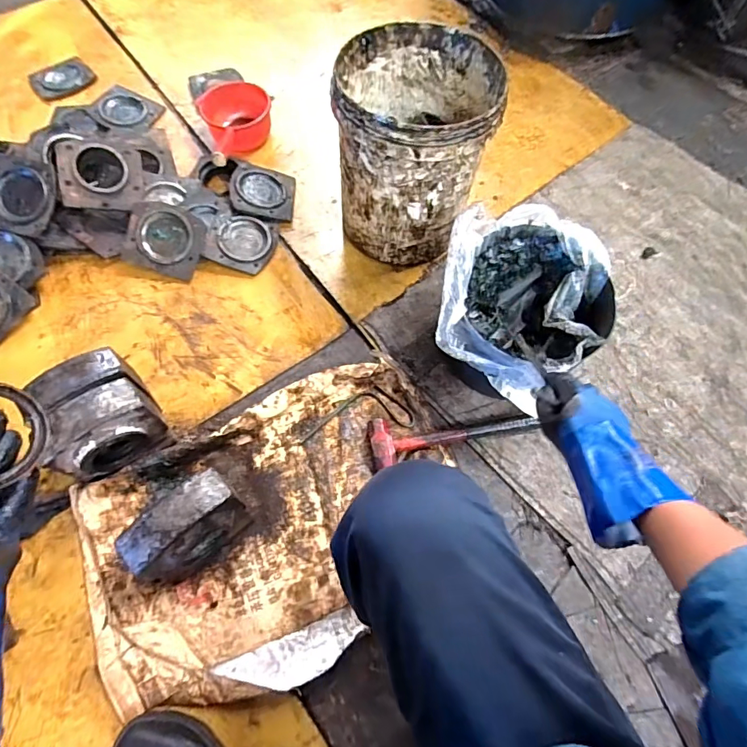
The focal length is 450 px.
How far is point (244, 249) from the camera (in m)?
0.961
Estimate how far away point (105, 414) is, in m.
0.632
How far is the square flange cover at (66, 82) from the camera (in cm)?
122.4
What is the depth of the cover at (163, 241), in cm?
93.9
